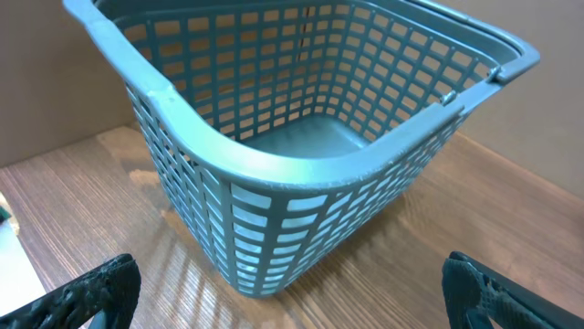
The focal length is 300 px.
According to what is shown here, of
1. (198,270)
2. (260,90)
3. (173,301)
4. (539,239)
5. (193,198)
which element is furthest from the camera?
(539,239)

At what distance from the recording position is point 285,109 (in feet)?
1.802

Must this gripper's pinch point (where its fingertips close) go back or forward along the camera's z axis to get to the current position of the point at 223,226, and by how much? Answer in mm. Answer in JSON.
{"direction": "forward", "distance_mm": 113}

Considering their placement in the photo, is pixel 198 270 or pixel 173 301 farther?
pixel 198 270

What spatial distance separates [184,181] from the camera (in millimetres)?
236

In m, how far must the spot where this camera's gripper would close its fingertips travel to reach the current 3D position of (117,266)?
0.051

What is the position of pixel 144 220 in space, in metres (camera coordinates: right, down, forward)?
(-0.209, 0.078, 0.415)

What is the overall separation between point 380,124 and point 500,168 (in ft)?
1.072

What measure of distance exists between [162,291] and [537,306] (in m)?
0.375

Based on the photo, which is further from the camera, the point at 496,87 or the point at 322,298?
the point at 322,298

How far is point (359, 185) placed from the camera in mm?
137

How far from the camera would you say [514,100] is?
0.625m

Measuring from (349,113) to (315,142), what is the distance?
92 mm

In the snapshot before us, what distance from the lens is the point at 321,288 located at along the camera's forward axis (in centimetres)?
38.6

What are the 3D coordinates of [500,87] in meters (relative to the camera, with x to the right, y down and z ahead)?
(0.180, -0.067, 0.254)

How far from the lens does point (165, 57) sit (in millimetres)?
331

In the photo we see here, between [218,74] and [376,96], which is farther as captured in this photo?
[376,96]

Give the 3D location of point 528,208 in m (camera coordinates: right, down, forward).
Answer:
(0.457, 0.085, 0.566)

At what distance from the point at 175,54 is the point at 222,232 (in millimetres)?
225

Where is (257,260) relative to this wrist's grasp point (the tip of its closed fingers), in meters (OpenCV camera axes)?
(-0.029, 0.047, 0.154)

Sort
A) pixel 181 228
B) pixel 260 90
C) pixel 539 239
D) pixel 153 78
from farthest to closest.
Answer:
1. pixel 539 239
2. pixel 260 90
3. pixel 181 228
4. pixel 153 78

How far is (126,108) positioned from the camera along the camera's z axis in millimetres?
529

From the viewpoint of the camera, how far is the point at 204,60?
0.369m

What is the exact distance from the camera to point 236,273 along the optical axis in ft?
0.941

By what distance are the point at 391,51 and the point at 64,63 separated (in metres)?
0.491

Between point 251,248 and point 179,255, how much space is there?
8.10 inches

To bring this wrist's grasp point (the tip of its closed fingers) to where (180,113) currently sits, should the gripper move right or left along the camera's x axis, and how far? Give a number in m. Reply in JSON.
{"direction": "left", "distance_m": 0.053}
